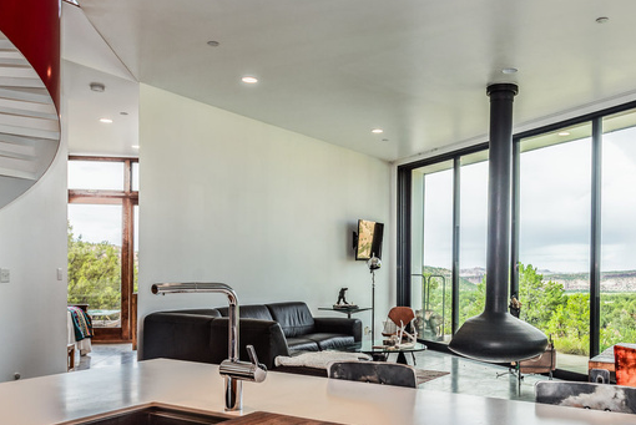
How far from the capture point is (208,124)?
6.31m

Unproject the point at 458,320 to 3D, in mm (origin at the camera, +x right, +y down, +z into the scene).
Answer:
(1950, 1504, 7430)

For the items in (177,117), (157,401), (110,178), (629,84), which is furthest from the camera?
(110,178)

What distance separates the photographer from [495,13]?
12.3 feet

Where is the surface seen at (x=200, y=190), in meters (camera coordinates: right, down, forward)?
(-1.20, -0.20, 6.15)

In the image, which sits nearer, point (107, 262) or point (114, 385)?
point (114, 385)

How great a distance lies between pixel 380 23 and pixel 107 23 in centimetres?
195

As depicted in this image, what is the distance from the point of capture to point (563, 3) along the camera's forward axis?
3550 millimetres

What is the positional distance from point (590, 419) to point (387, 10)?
123 inches

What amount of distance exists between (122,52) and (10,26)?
163cm

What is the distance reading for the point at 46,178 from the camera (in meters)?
5.47

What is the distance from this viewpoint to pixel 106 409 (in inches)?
62.4

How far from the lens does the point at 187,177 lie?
19.8 feet

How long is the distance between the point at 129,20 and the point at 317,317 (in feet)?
14.1

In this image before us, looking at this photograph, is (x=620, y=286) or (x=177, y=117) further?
(x=177, y=117)

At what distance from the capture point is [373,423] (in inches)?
52.6

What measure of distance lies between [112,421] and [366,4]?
3.05 meters

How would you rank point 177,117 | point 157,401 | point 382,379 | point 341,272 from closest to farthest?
point 157,401 → point 382,379 → point 177,117 → point 341,272

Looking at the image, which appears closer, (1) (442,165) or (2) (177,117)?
(2) (177,117)

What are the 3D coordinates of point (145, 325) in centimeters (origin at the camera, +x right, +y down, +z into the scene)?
(-162, 111, 552)

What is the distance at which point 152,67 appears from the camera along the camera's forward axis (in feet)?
17.2

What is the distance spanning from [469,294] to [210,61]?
439 cm

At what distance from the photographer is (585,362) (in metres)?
5.44
